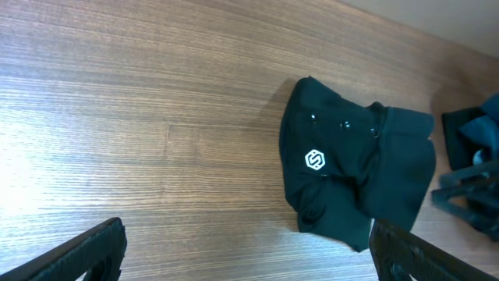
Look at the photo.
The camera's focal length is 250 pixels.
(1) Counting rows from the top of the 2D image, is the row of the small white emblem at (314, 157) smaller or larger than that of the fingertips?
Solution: smaller
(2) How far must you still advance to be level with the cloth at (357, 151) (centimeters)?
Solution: approx. 20.1 centimeters
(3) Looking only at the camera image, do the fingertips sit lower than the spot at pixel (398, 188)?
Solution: yes
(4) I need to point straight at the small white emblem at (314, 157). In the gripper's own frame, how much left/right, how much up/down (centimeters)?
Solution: 8.0 centimeters right, 8.4 centimeters down
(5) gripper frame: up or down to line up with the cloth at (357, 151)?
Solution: down
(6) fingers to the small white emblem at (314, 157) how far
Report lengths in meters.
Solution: approx. 0.234 meters
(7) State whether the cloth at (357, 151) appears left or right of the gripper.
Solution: right
